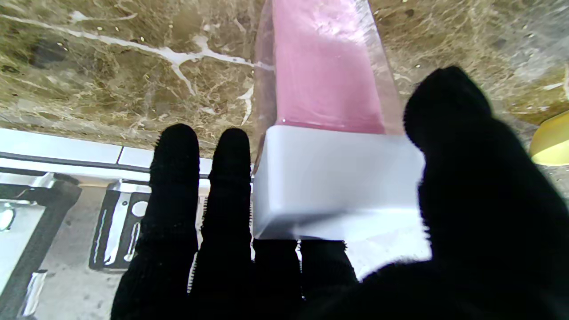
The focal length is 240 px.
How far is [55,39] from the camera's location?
17.1 centimetres

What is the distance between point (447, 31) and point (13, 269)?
1.378 feet

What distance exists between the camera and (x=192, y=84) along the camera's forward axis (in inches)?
8.53

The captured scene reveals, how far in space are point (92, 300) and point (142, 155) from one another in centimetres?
16.9

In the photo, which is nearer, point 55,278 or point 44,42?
point 44,42

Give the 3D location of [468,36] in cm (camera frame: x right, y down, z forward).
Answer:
(14.1, -9.0, 17.6)

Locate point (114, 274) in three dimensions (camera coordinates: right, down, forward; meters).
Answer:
(-0.164, 0.118, 0.244)

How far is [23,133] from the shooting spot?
28.8 centimetres

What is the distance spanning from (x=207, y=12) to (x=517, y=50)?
237 mm

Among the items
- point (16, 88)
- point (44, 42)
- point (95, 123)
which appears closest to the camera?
point (44, 42)

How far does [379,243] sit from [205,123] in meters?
0.309

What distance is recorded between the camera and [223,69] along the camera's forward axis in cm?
20.1

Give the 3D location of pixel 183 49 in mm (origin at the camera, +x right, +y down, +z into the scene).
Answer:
(-70, -82, 182)

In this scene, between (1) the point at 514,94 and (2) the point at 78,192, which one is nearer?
(1) the point at 514,94

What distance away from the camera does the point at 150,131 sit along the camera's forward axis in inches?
11.09

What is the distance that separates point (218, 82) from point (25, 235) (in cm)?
24.9

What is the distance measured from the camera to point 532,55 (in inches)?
7.57

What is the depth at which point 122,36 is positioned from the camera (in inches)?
6.73

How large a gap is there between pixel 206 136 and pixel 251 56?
0.437 ft

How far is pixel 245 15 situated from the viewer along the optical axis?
0.159 m

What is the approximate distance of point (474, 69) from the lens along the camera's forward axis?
0.205 metres

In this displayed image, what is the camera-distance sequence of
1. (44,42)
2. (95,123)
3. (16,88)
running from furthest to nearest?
1. (95,123)
2. (16,88)
3. (44,42)
